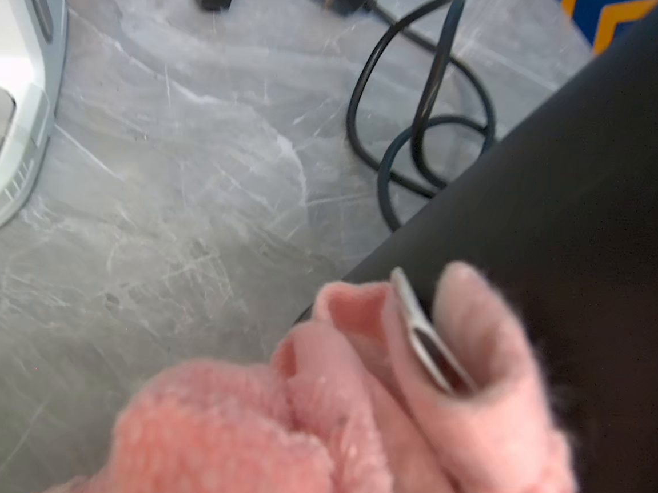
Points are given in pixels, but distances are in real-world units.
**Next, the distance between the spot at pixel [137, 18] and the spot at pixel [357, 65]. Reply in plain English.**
The spot at pixel [137, 18] and the spot at pixel [357, 65] sit about 6.8 inches from each other.

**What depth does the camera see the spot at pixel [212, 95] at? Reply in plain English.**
The estimated depth of the spot at pixel [212, 95] from the camera is 9.9 inches.

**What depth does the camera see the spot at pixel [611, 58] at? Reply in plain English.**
As far as I can tell, the spot at pixel [611, 58] is 2.8 inches from the camera.

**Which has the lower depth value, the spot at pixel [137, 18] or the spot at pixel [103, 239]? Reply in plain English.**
Between the spot at pixel [137, 18] and the spot at pixel [103, 239], the lens is nearest to the spot at pixel [103, 239].

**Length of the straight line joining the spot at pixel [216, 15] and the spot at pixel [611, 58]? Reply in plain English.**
Taking depth into account, the spot at pixel [216, 15] and the spot at pixel [611, 58] are 11.3 inches apart.

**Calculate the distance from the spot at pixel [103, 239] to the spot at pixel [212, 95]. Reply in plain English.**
As the crow flies, the spot at pixel [103, 239] to the spot at pixel [212, 95] is 4.7 inches.

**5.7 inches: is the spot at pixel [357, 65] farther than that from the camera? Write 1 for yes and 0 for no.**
1

